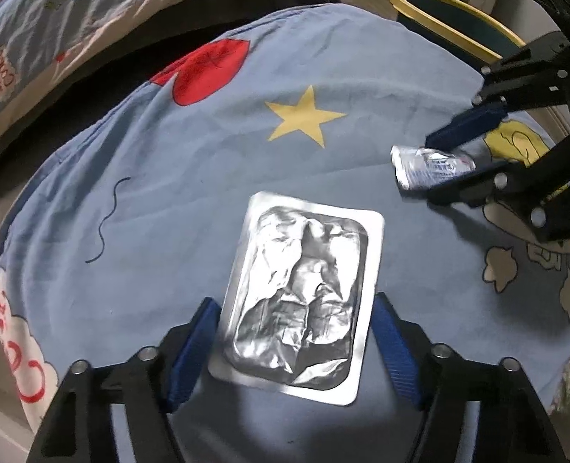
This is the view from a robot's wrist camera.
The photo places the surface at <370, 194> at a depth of 14 centimeters.
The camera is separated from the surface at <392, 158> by 14 centimeters.
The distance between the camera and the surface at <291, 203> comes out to 14 centimeters.
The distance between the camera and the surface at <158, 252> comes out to 13 centimeters.
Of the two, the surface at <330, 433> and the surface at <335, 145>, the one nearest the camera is the surface at <330, 433>.
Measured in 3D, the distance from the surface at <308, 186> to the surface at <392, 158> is 6 centimeters.
